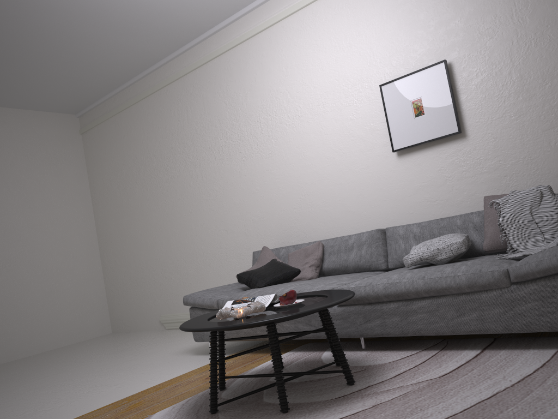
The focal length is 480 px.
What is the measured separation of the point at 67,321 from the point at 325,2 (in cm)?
516

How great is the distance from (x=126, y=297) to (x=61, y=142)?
7.82ft

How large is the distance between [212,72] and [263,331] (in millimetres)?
3102

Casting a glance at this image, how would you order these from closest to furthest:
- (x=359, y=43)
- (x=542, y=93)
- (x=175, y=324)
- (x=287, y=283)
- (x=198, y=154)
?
(x=542, y=93), (x=287, y=283), (x=359, y=43), (x=198, y=154), (x=175, y=324)

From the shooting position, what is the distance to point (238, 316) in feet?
7.70

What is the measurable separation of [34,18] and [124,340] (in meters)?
3.61

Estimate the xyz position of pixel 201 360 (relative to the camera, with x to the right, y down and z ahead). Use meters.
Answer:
(-0.76, 1.18, 3.77)

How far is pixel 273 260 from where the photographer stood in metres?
4.20

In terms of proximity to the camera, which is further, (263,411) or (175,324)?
(175,324)

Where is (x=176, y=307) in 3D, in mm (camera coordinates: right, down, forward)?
(-1505, 1200, 5955)

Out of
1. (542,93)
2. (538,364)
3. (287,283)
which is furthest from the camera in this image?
(287,283)

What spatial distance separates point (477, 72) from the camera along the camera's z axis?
11.8 ft

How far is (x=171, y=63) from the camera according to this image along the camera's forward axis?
18.9 feet

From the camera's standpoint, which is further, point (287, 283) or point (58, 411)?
point (287, 283)

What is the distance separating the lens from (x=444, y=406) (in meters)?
1.90

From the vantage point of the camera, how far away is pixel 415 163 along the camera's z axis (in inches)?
155

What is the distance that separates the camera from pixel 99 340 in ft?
20.5

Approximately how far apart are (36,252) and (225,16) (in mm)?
3912

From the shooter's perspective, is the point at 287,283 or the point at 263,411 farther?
the point at 287,283

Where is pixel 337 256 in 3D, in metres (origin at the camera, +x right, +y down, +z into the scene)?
(0.32, 0.38, 3.99)

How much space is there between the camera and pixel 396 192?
13.3 feet

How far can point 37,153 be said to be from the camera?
6.55 metres

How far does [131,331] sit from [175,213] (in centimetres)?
194
